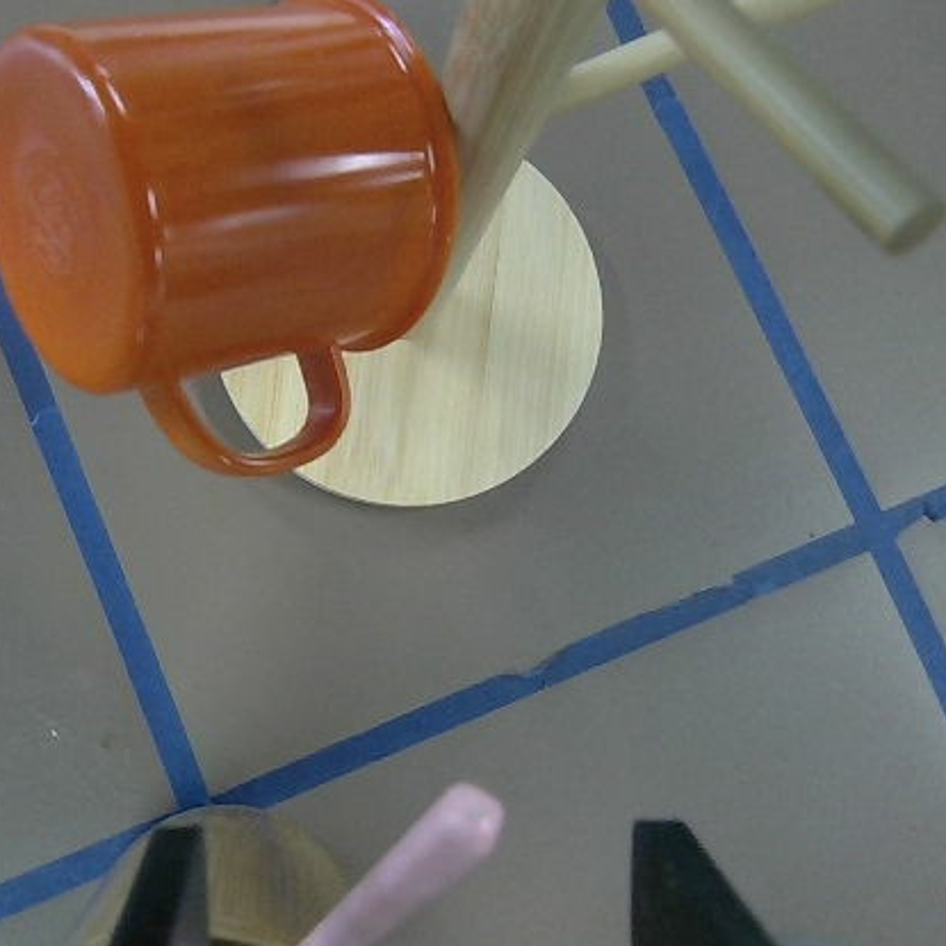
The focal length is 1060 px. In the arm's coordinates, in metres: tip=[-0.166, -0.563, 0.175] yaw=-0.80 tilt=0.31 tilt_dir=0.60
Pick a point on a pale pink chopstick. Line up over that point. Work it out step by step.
Pale pink chopstick: at (379, 910)
Going straight down, the gripper lands at: (415, 874)
Offset right in the image ≈ -0.006 m
Offset up in the image ≈ -0.004 m
Image right, in the arm's axes = (cos(yaw), sin(yaw)) = (cos(-0.80), sin(-0.80)) = (0.697, -0.717)
Image up, in the arm's axes = (-sin(yaw), cos(yaw)) = (0.717, 0.697)
Move = offset right × image right + offset up × image up = -0.006 × (0.697, -0.717) + (-0.004) × (0.717, 0.697) = (-0.007, 0.002) m
Goal = tip + move = (-0.166, -0.563) + (-0.007, 0.002) = (-0.173, -0.561) m
Length of the move = √((-0.007)² + 0.002²) = 0.007 m
Lined up before the move (within 0.02 m)? 0.007 < 0.02, so yes
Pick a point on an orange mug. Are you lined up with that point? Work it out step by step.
Orange mug: at (222, 174)
Going straight down, the gripper lands at: (415, 874)
Offset right in the image ≈ -0.029 m
Offset up in the image ≈ 0.113 m
Image right, in the arm's axes = (cos(yaw), sin(yaw)) = (cos(-0.80), sin(-0.80)) = (0.697, -0.717)
Image up, in the arm's axes = (-sin(yaw), cos(yaw)) = (0.717, 0.697)
Move = offset right × image right + offset up × image up = -0.029 × (0.697, -0.717) + 0.113 × (0.717, 0.697) = (0.061, 0.100) m
Goal = tip + move = (-0.166, -0.563) + (0.061, 0.100) = (-0.105, -0.463) m
Length of the move = √(0.061² + 0.100²) = 0.117 m
Lined up (within 0.02 m)? 0.117 ≥ 0.02, so no
